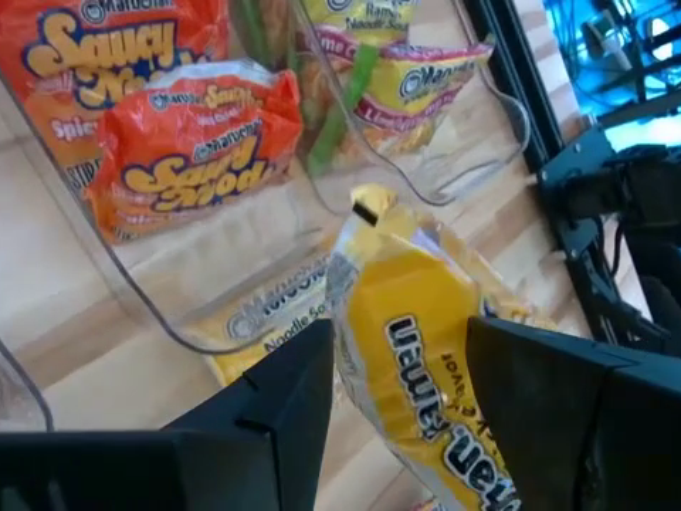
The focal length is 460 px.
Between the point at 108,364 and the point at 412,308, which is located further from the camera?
the point at 108,364

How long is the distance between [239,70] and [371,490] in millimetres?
339

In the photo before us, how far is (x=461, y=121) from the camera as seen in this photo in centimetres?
52.5

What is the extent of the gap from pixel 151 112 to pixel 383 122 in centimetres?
18.5

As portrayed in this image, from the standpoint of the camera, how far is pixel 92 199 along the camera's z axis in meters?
0.243

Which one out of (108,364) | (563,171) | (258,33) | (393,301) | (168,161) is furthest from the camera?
(563,171)

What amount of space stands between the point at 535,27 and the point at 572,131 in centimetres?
15.4

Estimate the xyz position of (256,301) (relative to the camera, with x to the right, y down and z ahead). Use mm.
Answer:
(-55, 30, 301)

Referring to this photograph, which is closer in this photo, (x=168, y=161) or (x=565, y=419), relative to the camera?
(x=565, y=419)

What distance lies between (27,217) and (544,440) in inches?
11.45

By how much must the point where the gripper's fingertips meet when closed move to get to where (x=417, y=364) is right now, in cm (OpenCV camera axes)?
(0.5, 0.6, 0.2)

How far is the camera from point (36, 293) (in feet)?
0.865

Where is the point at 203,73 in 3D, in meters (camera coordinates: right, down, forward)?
(-0.069, -0.092, 0.234)

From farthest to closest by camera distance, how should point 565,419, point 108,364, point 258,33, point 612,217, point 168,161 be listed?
1. point 612,217
2. point 258,33
3. point 108,364
4. point 168,161
5. point 565,419

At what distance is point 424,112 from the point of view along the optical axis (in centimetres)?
37.3

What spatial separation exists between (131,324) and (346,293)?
0.745 feet

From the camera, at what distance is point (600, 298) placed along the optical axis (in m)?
0.607

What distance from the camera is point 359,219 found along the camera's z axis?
117 millimetres

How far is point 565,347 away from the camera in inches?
2.92

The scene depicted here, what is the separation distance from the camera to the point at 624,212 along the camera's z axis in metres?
0.509

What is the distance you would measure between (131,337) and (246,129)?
14.9 cm

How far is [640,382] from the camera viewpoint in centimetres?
5.5

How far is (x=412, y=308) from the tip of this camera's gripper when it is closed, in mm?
8

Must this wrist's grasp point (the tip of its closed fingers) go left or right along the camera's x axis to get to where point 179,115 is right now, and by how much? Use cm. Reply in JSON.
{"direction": "left", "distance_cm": 8.9}

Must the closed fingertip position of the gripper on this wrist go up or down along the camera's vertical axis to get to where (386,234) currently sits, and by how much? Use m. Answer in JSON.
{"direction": "up", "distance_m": 0.025}

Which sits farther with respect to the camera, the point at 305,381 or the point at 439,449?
the point at 439,449

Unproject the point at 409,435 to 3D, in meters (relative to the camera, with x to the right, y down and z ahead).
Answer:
(0.017, 0.045, 0.114)
